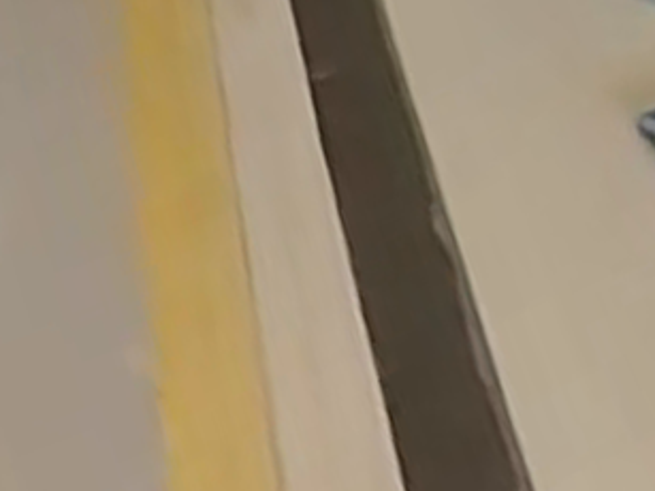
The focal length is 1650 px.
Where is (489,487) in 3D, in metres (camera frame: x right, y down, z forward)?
(0.064, 0.096, 0.655)

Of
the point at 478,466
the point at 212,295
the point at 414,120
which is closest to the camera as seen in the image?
the point at 478,466

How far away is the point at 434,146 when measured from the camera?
31.34 inches

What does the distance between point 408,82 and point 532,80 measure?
0.063 meters

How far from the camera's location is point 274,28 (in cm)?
88.0

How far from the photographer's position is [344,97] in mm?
826

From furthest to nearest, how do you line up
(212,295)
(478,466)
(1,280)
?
(1,280) → (212,295) → (478,466)

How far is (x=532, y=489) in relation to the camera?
0.652 metres

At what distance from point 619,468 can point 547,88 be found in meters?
0.235

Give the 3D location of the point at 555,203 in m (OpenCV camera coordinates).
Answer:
(0.107, -0.019, 0.771)

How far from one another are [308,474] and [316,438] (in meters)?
0.017

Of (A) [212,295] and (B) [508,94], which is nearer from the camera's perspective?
(A) [212,295]

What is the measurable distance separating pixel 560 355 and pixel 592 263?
60 millimetres

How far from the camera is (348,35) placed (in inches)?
33.69

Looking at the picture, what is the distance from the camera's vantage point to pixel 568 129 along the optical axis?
805 millimetres

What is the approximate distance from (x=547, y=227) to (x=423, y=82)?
0.115 metres

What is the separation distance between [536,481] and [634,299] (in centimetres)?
11.9

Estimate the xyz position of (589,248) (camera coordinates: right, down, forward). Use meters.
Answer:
(0.120, 0.001, 0.753)

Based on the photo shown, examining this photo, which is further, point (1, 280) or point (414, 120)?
point (1, 280)

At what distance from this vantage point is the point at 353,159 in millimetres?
803

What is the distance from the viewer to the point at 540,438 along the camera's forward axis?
2.200 ft

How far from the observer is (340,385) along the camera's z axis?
2.468 ft

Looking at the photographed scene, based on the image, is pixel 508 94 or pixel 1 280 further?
pixel 1 280
